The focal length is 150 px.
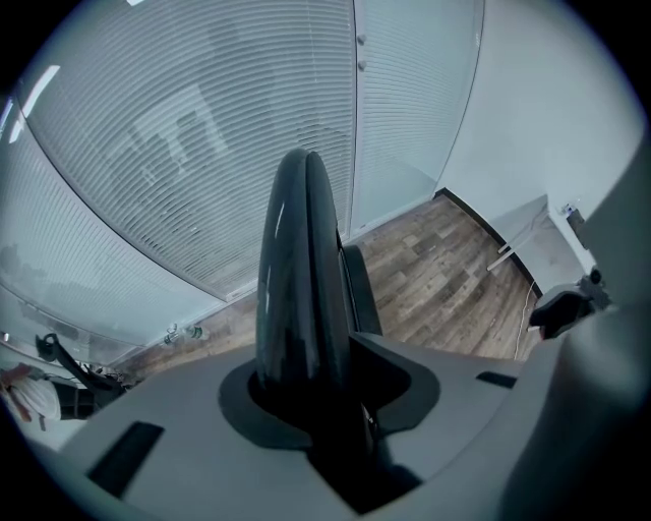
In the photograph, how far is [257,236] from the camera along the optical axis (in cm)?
88.6

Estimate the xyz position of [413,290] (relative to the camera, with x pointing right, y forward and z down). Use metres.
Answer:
(0.670, 1.064, 0.223)

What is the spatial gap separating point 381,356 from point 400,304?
1.12m

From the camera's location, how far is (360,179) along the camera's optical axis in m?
0.90

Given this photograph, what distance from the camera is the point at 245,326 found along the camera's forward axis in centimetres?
106.7

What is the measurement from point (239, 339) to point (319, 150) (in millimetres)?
1353

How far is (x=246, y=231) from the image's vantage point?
0.82 m

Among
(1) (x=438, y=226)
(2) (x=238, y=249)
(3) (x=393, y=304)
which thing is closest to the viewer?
(2) (x=238, y=249)

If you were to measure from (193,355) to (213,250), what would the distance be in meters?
0.98

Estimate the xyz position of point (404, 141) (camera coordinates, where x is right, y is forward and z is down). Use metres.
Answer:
(0.522, 0.797, -0.789)

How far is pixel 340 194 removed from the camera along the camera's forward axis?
3.068 feet

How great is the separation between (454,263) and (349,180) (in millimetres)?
1170

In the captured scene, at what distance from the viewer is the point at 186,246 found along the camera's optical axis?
0.67 m

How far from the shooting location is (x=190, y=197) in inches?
20.95

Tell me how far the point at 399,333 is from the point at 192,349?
1652 millimetres

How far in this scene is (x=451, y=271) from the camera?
3.651 feet

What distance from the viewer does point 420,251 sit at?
1228 millimetres

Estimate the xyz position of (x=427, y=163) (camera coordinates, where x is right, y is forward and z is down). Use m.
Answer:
(0.894, 1.060, -0.856)

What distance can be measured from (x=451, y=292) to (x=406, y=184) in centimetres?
97.4

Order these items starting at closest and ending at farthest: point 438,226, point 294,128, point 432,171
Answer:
point 294,128, point 432,171, point 438,226

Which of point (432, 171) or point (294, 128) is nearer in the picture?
point (294, 128)

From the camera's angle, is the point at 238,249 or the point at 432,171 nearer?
the point at 238,249

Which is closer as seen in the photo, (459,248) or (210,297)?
(210,297)
